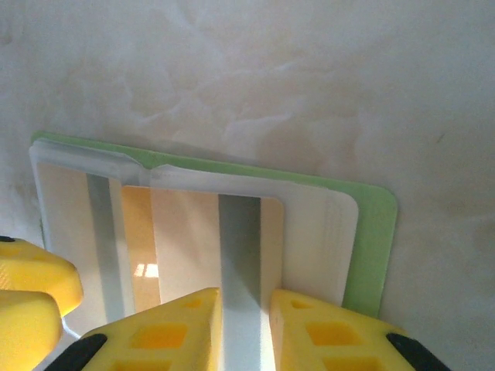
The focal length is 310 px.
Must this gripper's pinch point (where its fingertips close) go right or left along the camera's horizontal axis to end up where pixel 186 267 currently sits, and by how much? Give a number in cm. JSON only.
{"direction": "left", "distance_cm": 2.1}

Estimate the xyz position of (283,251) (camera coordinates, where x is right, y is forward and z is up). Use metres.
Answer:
(0.010, 0.088, -0.018)

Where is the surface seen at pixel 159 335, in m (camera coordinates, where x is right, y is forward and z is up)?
(-0.021, 0.071, -0.034)

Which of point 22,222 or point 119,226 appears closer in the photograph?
point 119,226

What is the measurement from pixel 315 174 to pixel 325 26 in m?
0.04

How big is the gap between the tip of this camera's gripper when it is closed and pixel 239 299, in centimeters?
0.5

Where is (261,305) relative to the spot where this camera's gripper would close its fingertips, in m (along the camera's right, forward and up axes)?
(0.004, 0.002, -0.001)

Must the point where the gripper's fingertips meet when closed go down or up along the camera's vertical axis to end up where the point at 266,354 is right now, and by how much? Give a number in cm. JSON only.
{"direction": "down", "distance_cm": 1.9}

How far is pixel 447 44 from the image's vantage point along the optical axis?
0.06 m

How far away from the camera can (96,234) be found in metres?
0.12

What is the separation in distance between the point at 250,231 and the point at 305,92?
0.04 metres

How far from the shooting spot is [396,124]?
0.223ft

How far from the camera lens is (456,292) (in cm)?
7.0

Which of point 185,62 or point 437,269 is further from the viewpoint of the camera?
point 185,62

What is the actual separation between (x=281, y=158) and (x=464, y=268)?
0.05m

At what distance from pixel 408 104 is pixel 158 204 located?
0.08 m

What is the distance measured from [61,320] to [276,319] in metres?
0.06

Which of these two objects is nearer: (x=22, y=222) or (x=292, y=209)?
(x=292, y=209)

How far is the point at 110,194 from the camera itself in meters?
0.11

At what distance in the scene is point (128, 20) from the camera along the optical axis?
100 millimetres

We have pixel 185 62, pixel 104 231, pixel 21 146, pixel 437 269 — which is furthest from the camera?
pixel 21 146

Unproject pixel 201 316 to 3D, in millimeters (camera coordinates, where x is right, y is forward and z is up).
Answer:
(-11, 71, -30)

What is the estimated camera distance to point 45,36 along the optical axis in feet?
0.41

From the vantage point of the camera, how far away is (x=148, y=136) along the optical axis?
0.11 m

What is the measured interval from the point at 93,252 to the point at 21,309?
50mm

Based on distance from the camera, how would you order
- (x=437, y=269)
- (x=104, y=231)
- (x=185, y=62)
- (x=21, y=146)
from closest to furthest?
1. (x=437, y=269)
2. (x=185, y=62)
3. (x=104, y=231)
4. (x=21, y=146)

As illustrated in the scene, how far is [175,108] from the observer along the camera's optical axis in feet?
0.32
